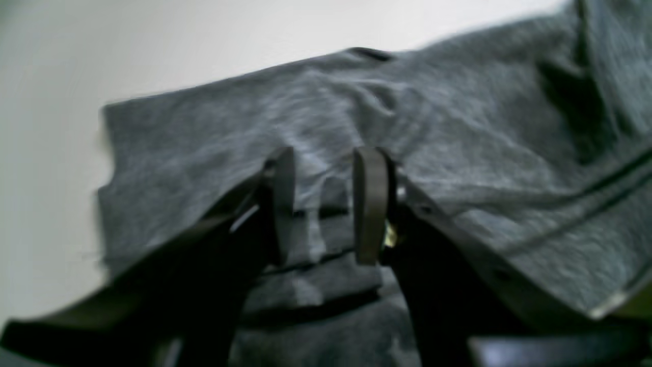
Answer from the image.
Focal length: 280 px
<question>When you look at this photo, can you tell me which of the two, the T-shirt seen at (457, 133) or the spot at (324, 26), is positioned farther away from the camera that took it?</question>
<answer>The spot at (324, 26) lies farther out.</answer>
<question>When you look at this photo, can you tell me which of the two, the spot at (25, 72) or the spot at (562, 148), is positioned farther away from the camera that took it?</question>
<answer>The spot at (25, 72) lies farther out.</answer>
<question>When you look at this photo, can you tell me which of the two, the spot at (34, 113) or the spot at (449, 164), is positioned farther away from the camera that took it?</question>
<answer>The spot at (34, 113) lies farther out.</answer>
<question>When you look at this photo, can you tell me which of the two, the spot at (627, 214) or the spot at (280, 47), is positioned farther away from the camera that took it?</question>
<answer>The spot at (280, 47) lies farther out.</answer>
